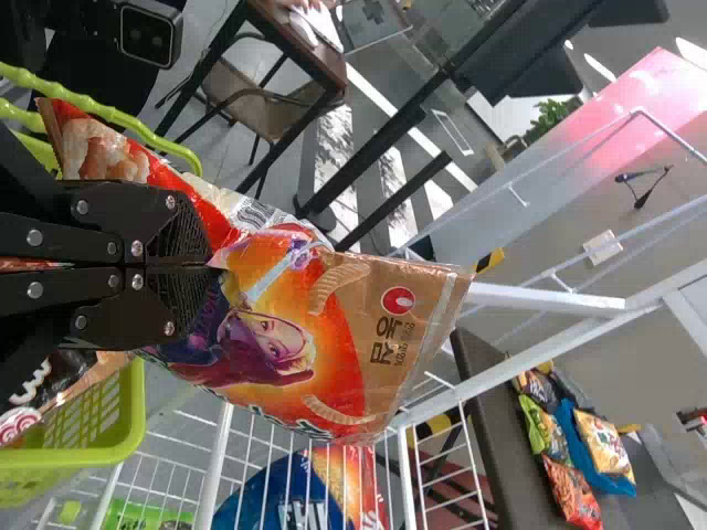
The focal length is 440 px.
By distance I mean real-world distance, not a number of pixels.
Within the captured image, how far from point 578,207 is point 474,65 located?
757 millimetres

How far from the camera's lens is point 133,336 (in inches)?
4.99

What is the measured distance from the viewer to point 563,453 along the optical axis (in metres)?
1.242

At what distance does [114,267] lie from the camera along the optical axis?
117 mm

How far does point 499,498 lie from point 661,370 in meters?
1.097

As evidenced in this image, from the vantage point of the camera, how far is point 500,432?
114.9 cm

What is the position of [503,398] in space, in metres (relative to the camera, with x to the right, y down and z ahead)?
(0.424, 0.399, 1.272)

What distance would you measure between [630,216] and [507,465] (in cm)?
112.3

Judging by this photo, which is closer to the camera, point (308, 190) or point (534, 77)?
point (534, 77)

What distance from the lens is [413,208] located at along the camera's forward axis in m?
3.954

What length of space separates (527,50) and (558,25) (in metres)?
0.125

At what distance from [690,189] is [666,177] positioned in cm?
10.6

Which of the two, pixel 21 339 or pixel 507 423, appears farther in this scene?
pixel 507 423

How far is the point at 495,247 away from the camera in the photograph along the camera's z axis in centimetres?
210.4

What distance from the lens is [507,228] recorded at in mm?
2091

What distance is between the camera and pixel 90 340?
11.3 cm

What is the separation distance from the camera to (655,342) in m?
1.620

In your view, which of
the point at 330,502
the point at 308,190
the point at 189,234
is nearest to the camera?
the point at 189,234

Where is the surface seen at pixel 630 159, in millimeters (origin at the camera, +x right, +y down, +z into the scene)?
(1085, -413, 1724)

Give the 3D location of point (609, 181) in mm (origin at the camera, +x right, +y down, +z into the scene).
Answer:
(1042, -337, 1796)

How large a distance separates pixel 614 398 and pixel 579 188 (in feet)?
2.911

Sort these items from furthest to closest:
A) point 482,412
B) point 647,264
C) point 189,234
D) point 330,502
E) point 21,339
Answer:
1. point 647,264
2. point 482,412
3. point 330,502
4. point 189,234
5. point 21,339

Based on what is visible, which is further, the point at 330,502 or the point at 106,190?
the point at 330,502
